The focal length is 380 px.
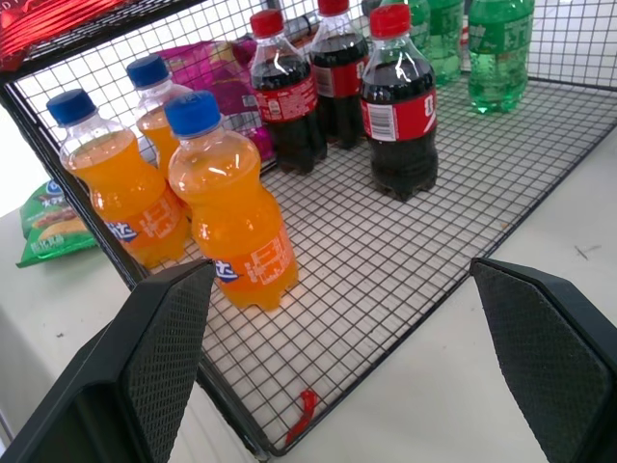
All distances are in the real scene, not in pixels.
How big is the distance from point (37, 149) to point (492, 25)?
1.283 feet

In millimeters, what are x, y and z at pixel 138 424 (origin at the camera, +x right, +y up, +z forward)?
(-28, -32, 62)

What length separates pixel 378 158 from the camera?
1.064ft

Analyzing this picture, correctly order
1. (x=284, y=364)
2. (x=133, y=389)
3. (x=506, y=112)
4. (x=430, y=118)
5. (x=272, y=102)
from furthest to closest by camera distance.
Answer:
(x=506, y=112), (x=272, y=102), (x=430, y=118), (x=284, y=364), (x=133, y=389)

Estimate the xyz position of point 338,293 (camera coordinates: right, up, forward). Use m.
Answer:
(0.023, -0.045, 0.283)

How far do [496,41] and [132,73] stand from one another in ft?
1.09

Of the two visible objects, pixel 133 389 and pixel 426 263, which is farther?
pixel 426 263

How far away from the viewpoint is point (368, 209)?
0.35 meters

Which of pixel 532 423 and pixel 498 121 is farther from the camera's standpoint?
pixel 498 121

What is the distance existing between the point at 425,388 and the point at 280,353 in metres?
0.10

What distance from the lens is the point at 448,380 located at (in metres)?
0.22

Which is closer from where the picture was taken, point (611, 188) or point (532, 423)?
point (532, 423)

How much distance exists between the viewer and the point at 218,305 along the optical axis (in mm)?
303

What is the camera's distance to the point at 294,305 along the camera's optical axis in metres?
0.29

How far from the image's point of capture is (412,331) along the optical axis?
0.25 meters

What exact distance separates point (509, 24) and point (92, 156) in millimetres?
383

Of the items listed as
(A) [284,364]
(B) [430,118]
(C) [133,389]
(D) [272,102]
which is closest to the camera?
(C) [133,389]

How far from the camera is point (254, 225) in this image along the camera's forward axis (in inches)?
9.38

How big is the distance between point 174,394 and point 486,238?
27.2cm

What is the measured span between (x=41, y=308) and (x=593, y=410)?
0.42 metres

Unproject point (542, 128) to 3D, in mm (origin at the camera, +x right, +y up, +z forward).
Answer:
(239, 107, 380)

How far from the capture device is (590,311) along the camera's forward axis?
0.07 metres

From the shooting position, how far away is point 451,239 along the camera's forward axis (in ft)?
0.97
